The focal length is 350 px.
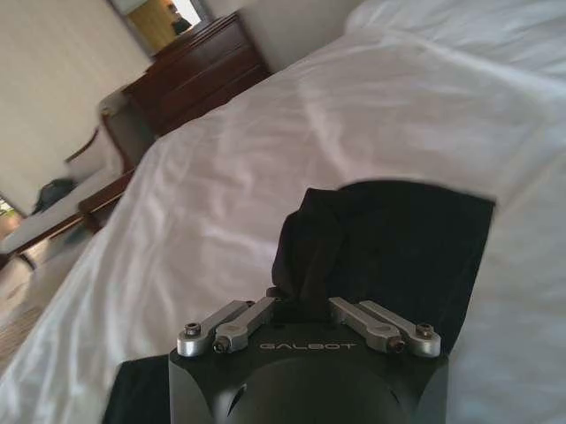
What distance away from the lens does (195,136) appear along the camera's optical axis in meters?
1.277

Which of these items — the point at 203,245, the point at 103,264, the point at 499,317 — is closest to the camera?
the point at 499,317

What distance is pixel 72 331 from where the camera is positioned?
0.649 meters

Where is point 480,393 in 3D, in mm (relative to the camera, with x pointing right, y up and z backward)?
(147, -131, -251)

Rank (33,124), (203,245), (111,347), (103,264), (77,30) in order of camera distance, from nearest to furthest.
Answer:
(111,347) < (203,245) < (103,264) < (77,30) < (33,124)

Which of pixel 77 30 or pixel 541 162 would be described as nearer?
pixel 541 162

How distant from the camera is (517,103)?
48.3cm

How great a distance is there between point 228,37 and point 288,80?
5.865ft

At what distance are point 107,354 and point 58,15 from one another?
3.510 meters

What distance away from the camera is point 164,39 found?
3097 mm

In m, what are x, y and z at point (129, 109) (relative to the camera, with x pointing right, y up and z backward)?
(-1.323, 0.934, -3.040)

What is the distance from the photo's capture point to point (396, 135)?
57.5 cm

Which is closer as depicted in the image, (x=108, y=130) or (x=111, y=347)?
(x=111, y=347)

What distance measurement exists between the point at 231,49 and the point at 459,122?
260.9cm

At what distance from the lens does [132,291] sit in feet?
2.098

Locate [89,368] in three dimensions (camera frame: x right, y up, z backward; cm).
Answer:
(-29.7, -24.2, -53.7)

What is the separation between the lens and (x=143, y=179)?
1254mm

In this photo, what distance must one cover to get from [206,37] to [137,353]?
2.735 metres

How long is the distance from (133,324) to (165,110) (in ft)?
9.019

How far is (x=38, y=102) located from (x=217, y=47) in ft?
6.423

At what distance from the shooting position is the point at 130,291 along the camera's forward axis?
642 millimetres

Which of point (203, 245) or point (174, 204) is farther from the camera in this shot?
point (174, 204)

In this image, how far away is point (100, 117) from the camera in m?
2.708
